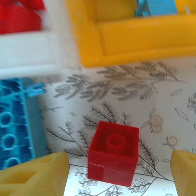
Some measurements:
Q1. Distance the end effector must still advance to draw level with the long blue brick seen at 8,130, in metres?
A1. Approximately 0.023 m.

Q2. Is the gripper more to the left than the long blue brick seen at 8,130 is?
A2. No.

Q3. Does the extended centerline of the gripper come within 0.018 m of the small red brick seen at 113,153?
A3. Yes.

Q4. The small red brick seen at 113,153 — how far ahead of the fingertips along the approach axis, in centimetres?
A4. 1.1 cm in the pointing direction.

